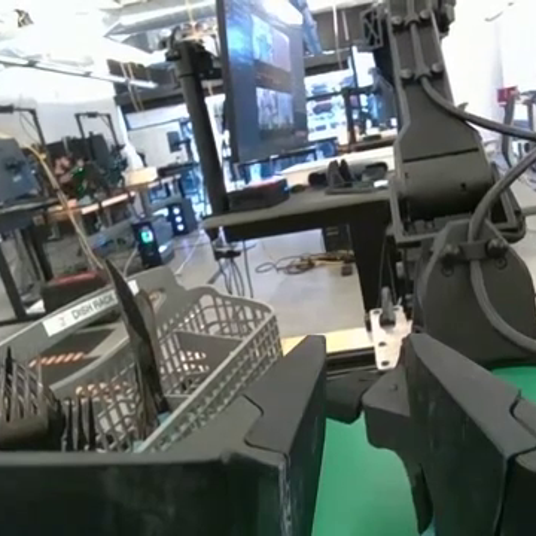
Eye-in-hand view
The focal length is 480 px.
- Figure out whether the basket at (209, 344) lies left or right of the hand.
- left
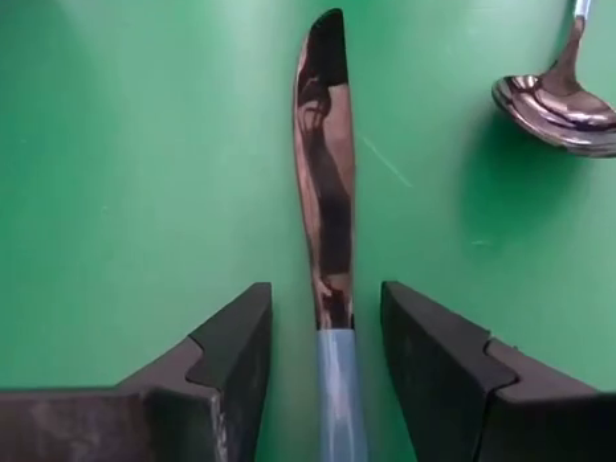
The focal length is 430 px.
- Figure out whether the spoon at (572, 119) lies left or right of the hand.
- right
